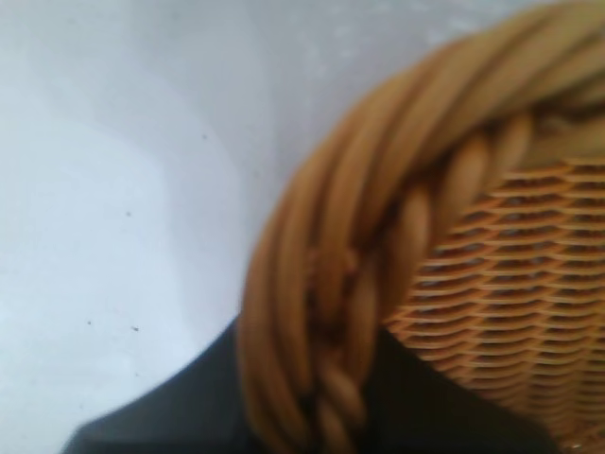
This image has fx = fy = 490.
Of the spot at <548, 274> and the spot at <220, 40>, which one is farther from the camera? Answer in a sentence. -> Between the spot at <220, 40> and the spot at <548, 274>, the more distant from the lens is the spot at <548, 274>.
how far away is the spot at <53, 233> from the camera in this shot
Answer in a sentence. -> From the lens, the spot at <53, 233> is about 14.5 cm away.
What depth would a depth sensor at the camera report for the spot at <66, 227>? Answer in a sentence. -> Judging by eye, the spot at <66, 227> is 14.5 cm from the camera.
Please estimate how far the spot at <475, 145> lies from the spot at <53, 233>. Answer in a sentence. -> The direct distance between the spot at <475, 145> and the spot at <53, 233> works out to 12.4 cm.
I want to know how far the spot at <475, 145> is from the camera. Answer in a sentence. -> The distance from the camera to the spot at <475, 145> is 13.4 cm.
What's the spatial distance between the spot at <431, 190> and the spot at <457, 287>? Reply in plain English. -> Straight-line distance, the spot at <431, 190> to the spot at <457, 287>: 3.6 cm.
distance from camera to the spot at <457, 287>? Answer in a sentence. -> The depth at the spot at <457, 287> is 15.4 cm.
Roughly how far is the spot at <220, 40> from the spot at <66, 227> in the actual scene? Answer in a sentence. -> The direct distance between the spot at <220, 40> and the spot at <66, 227> works out to 7.1 cm.
